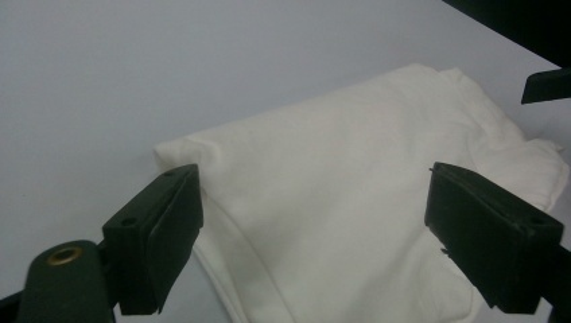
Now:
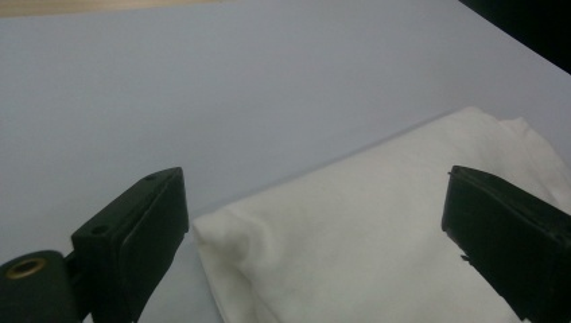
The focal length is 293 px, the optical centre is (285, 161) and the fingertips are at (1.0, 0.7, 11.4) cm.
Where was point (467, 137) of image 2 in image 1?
[409, 85]
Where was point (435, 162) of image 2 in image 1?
[378, 104]
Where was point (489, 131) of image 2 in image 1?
[428, 79]
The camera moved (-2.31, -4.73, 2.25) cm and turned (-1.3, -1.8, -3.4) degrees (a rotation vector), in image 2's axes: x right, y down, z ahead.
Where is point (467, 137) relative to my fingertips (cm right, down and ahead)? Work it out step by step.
Same point in image 1: (409, 85)
Lens distortion: small
Corrected for the turn = (409, 85) rotated by (1.3, 1.8, 3.4) degrees = (425, 85)
Parallax in y = 85 - 137 = -52 px
Pixels from centre = 85 - 161 = -76 px
Depth = (focal length * move down - pixels from centre * move ahead) / parallax = (293 * (-4.73) - (-76) * 2.25) / (-52) = (-1385.89 - (-171)) / (-52) = -1214.89 / (-52) = 23.4 cm
Right of the camera = (x - centre x) * depth / focal length = (467 - 285) * 23.4 / 293 = 14.5 cm
Down from the camera = (y - centre y) * depth / focal length = (137 - 161) * 23.4 / 293 = -1.9 cm
Offset = (right, down, depth) - fingertips = (14.5, -1.9, 23.4) - (1.0, 0.7, 11.4) = (13.5, -2.6, 12.0) cm
Would the fingertips close on that exact spot? no
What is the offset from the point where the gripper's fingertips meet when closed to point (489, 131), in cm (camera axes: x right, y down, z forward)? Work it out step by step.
Same point in image 1: (428, 79)
Lens distortion: small
Corrected for the turn = (428, 79) rotated by (1.3, 1.8, 3.4) degrees = (445, 80)
Parallax in y = 80 - 131 = -51 px
Pixels from centre = 80 - 161 = -81 px
Depth = (focal length * move down - pixels from centre * move ahead) / parallax = (293 * (-4.73) - (-81) * 2.25) / (-51) = (-1385.89 - (-182.25)) / (-51) = -1203.64 / (-51) = 23.6 cm
Right of the camera = (x - centre x) * depth / focal length = (489 - 285) * 23.6 / 293 = 16.4 cm
Down from the camera = (y - centre y) * depth / focal length = (131 - 161) * 23.6 / 293 = -2.4 cm
Offset = (right, down, depth) - fingertips = (16.4, -2.4, 23.6) - (1.0, 0.7, 11.4) = (15.4, -3.1, 12.2) cm
Would the fingertips close on that exact spot? no
